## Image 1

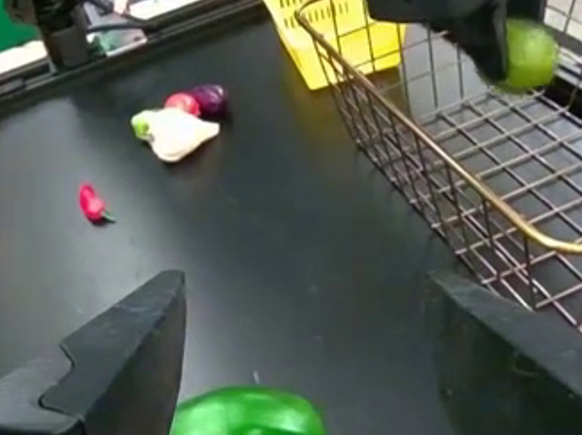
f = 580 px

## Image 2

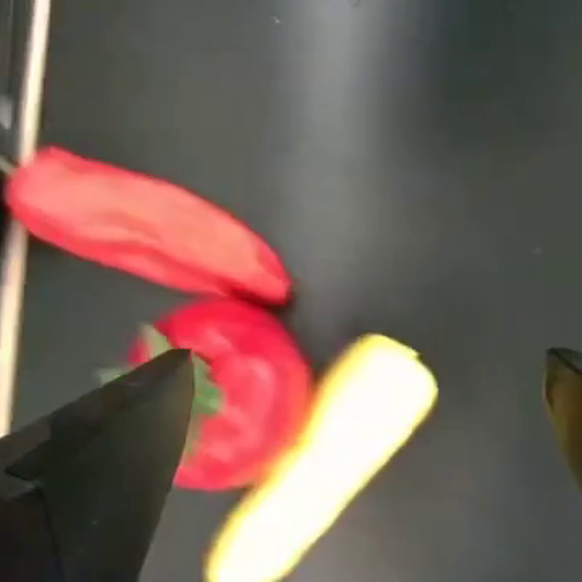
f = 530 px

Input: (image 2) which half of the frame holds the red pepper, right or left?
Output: left
